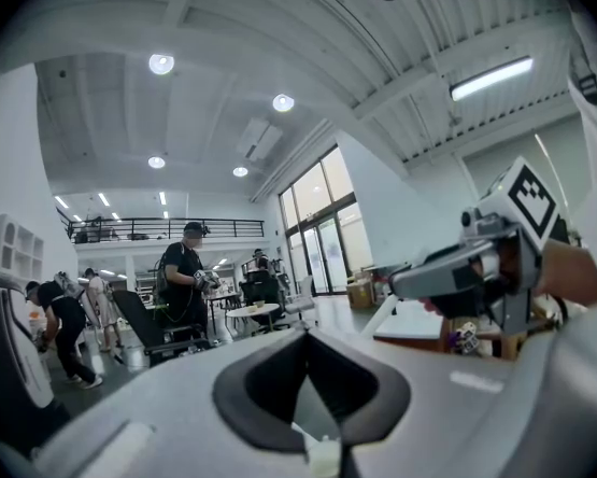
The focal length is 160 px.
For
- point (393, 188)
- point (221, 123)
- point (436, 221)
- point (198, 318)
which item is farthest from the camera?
point (221, 123)

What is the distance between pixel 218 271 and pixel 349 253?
5673 mm

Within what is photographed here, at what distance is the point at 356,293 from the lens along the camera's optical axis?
299.1 centimetres

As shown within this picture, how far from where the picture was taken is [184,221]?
4.96 m

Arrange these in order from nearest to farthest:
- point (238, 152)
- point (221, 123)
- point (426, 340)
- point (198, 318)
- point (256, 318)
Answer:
point (426, 340)
point (198, 318)
point (256, 318)
point (221, 123)
point (238, 152)

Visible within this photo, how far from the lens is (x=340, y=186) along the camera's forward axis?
170.72 inches

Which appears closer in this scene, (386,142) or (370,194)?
(386,142)

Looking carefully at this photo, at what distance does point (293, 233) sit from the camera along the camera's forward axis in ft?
18.46

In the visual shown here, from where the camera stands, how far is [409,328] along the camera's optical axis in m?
0.73

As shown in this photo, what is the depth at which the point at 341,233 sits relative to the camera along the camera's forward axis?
4.37 meters

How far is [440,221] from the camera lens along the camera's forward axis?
234.8 cm

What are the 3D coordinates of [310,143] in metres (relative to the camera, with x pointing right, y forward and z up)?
(0.330, 4.274, 2.713)

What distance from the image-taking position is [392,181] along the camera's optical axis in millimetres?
2991

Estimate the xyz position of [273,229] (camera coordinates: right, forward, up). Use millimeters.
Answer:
(-919, 6001, 347)

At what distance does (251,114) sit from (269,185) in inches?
95.36

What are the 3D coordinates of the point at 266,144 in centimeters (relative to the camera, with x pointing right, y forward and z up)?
(-94.5, 439.9, 277.9)

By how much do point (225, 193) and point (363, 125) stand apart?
5.48 meters

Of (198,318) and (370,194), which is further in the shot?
(370,194)

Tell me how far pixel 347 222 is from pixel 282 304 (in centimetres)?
286.6

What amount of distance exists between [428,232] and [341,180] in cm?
261.9

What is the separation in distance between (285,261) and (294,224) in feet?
4.35

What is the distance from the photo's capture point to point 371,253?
11.008 feet

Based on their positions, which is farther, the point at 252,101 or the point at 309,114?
the point at 309,114
